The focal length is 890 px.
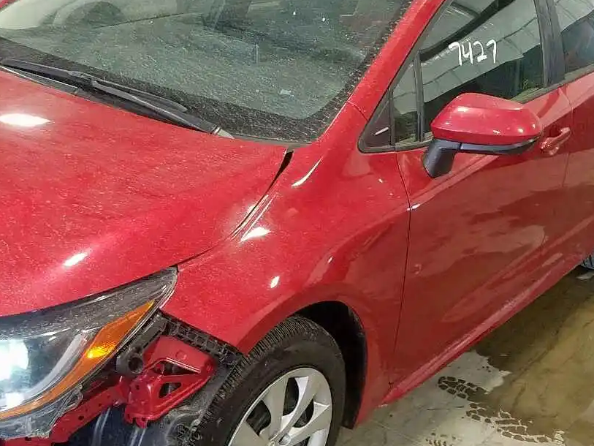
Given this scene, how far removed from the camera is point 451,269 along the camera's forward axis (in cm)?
239

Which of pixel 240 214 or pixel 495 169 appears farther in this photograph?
pixel 495 169

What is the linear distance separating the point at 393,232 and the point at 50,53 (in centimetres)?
105

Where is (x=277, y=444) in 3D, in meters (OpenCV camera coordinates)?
(-0.05, 0.50, 1.99)

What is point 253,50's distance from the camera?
230cm

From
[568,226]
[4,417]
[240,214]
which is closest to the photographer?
[4,417]

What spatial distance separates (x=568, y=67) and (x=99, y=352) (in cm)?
193

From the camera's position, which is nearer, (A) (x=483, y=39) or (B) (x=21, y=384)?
(B) (x=21, y=384)

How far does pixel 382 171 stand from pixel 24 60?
1005mm

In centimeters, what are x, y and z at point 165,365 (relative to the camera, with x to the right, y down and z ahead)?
(-25, 27, 166)

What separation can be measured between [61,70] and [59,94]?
0.13m

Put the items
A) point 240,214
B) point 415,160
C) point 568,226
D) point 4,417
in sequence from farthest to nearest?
1. point 568,226
2. point 415,160
3. point 240,214
4. point 4,417

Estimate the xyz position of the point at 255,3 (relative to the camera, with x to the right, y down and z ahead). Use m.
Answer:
(-0.12, -0.60, 2.42)

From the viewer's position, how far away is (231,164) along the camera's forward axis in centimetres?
189

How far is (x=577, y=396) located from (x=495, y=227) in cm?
88

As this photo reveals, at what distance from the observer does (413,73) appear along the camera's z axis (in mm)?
2210

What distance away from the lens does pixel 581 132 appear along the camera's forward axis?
2.91m

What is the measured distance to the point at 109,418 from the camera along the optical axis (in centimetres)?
172

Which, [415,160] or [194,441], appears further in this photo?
[415,160]

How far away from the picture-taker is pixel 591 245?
345 centimetres

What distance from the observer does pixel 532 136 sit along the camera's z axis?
6.81ft

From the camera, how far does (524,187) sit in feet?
8.62

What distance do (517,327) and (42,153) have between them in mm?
2199
